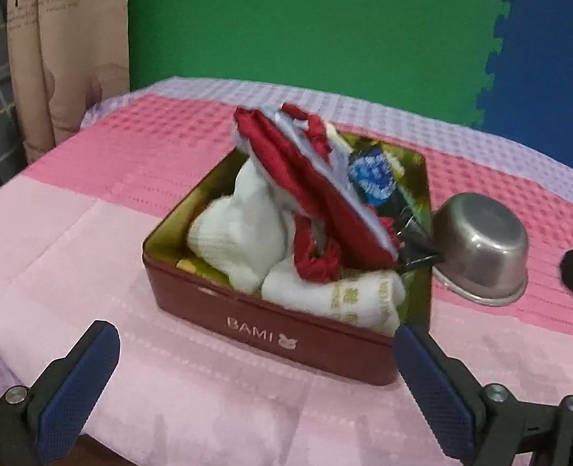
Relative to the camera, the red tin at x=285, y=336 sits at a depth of eighteen centimetres.
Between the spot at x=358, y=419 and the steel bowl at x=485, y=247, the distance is seventeen centimetres.
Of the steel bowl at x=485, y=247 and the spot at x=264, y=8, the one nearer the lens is the steel bowl at x=485, y=247.
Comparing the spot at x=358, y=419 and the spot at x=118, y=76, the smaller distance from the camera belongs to the spot at x=358, y=419.
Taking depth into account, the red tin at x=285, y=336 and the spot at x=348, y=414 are six centimetres apart.
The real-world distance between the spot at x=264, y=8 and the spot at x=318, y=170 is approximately fifty-four centimetres.
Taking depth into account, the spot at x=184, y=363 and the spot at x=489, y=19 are sixty-five centimetres apart.
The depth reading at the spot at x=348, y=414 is seventeen centimetres.
